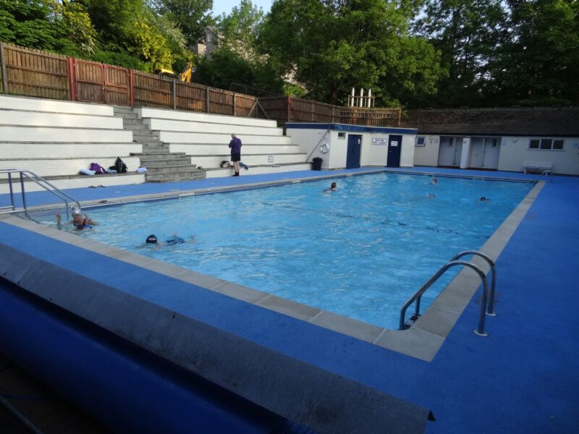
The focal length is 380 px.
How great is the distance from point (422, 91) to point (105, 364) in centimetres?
3493

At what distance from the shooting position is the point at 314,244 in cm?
812

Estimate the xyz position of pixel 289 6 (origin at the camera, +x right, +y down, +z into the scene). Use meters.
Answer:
(0.03, -15.50, 28.31)

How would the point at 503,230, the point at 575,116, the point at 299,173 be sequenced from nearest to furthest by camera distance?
the point at 503,230, the point at 299,173, the point at 575,116

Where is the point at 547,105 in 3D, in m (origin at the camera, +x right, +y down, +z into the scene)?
(19.98, -8.66, 29.73)

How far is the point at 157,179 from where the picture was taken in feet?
44.8

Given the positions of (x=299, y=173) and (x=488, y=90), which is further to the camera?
(x=488, y=90)

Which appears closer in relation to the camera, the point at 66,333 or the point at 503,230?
the point at 66,333

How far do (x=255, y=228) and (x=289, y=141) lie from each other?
14.7 meters

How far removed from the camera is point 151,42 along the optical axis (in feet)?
90.9

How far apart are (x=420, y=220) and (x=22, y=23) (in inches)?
887

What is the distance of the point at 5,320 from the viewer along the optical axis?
107 inches

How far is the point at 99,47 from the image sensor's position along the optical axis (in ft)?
86.5

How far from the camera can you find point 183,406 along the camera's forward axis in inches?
68.8

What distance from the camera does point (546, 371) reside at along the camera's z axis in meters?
2.97

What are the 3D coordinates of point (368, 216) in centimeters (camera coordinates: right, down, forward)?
(224, -1, 1095)

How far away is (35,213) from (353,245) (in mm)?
6812

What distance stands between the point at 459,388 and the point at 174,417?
1.98 meters

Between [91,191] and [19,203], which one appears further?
[91,191]

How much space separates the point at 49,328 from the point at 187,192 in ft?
32.0

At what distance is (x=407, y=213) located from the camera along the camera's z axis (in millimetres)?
11633

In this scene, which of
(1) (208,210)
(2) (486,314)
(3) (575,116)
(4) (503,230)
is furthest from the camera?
(3) (575,116)

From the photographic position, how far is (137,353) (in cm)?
201
